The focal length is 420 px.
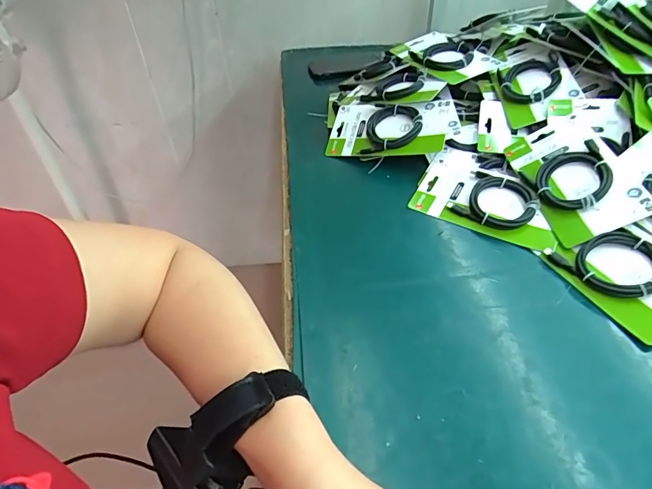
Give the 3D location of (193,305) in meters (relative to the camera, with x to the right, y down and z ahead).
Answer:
(-0.094, 0.043, 0.303)

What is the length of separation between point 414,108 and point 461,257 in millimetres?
266

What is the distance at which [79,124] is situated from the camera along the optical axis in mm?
1192

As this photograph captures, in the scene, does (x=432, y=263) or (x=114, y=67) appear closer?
(x=432, y=263)

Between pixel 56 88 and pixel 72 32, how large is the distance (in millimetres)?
156

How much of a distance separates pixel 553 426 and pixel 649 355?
0.128m

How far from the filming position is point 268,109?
116.9 centimetres

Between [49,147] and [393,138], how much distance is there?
2.813 feet

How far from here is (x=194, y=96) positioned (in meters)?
1.161

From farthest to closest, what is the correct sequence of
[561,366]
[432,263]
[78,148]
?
[78,148]
[432,263]
[561,366]

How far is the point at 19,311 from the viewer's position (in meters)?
0.218

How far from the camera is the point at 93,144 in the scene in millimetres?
1227

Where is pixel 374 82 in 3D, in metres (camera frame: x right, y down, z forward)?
(0.084, -0.277, 0.719)

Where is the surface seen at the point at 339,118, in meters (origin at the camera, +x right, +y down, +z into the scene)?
(0.022, -0.200, 0.671)

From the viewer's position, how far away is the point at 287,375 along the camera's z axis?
0.271 metres

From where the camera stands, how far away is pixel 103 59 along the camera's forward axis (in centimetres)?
110.1

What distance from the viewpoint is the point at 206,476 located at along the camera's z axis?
24.1 cm

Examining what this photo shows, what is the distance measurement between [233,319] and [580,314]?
33.1cm

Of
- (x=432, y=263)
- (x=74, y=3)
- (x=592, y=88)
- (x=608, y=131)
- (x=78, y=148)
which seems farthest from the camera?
(x=78, y=148)

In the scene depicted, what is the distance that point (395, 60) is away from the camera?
0.733 meters

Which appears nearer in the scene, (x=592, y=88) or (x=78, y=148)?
(x=592, y=88)

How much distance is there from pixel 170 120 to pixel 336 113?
0.694 metres

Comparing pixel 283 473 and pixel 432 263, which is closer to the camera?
pixel 283 473
